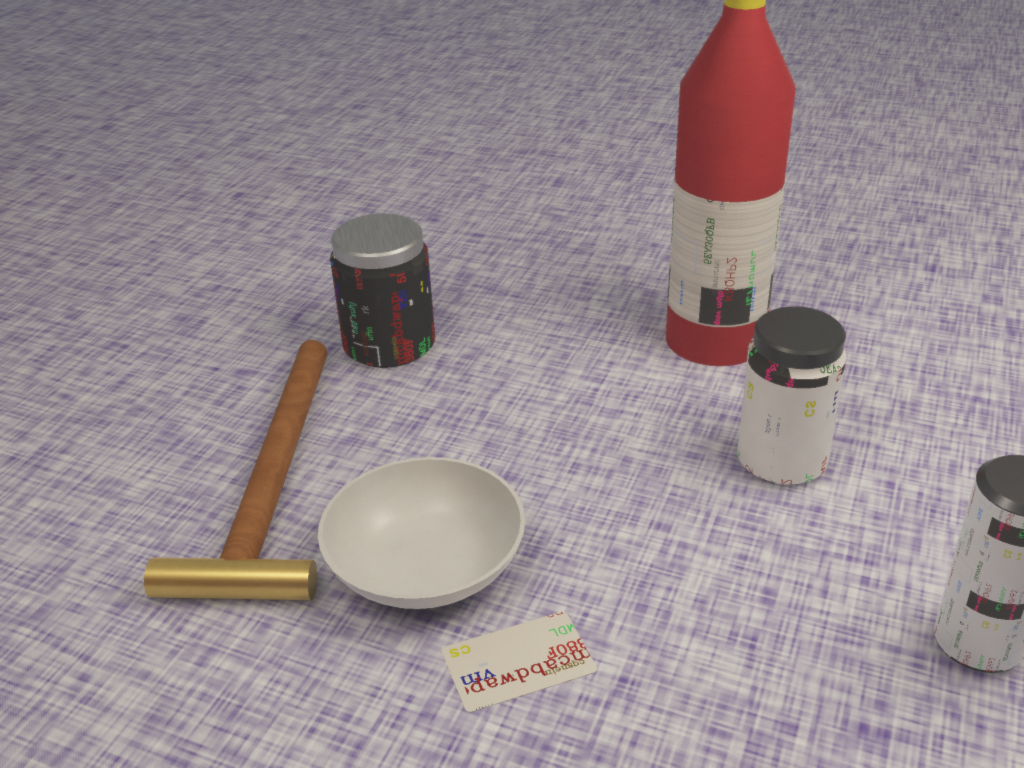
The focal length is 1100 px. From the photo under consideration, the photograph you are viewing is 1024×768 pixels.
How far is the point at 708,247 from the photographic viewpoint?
0.887m

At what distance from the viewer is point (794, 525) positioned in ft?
2.573

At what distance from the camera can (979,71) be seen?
1503 millimetres

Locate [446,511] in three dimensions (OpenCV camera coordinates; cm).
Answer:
(-4.7, 9.2, 79.5)

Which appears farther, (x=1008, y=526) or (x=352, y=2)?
(x=352, y=2)

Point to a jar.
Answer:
[791, 394]

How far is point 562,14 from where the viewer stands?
1.770 m

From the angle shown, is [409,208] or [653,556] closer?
[653,556]

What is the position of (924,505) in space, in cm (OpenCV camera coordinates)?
(29.8, 8.8, 79.7)

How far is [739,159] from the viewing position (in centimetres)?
83.8

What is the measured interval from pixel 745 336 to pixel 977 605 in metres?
0.345

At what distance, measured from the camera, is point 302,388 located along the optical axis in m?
0.901

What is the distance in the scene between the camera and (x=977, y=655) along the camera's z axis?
662 millimetres

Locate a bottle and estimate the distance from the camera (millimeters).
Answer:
(728, 187), 853 millimeters

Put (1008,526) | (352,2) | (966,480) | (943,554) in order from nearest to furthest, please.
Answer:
(1008,526)
(943,554)
(966,480)
(352,2)

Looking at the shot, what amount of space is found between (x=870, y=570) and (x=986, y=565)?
0.408ft

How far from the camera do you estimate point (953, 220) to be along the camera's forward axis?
3.783ft

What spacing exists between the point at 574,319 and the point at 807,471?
29.2 centimetres

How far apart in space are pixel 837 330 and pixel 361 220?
0.411 meters
